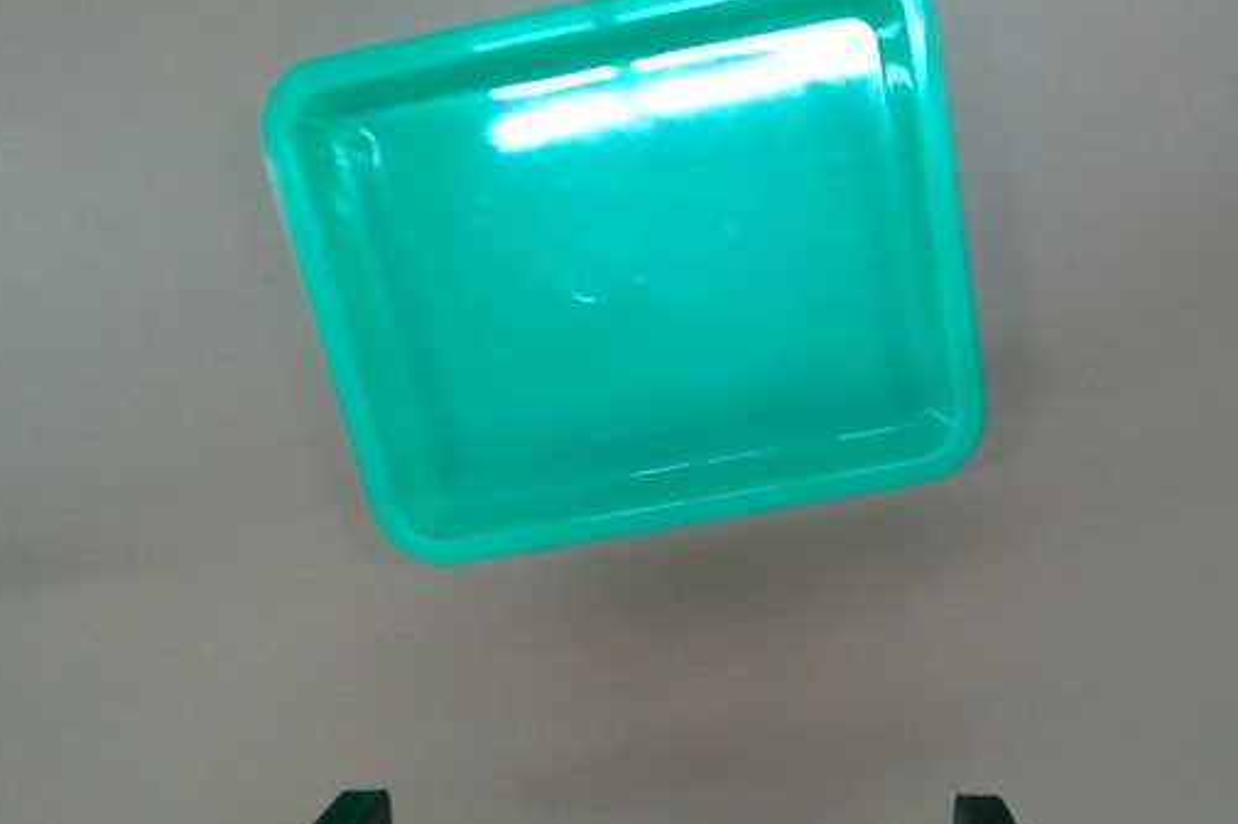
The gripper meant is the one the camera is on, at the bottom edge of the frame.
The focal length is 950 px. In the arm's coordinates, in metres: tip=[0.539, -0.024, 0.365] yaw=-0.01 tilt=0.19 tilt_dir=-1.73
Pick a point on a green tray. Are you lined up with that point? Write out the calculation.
Green tray: pixel (626, 248)
Going straight down, the gripper lands at: (734, 385)
Gap right in the image ~ -0.055 m
Gap up in the image ~ 0.075 m
Image right, in the arm's axes = (cos(yaw), sin(yaw)) = (cos(-0.01), sin(-0.01)) = (1.000, -0.010)
Image up, in the arm's axes = (-sin(yaw), cos(yaw)) = (0.010, 1.000)
Move = gap right * image right + gap up * image up = -0.055 * (1.000, -0.010) + 0.075 * (0.010, 1.000) = (-0.054, 0.076) m
Goal = tip + move = (0.539, -0.024) + (-0.054, 0.076) = (0.485, 0.052) m
Length of the move = sqrt((-0.054)**2 + 0.076**2) = 0.093 m
Lined up (within 0.02 m)? 0.093 >= 0.02, so no
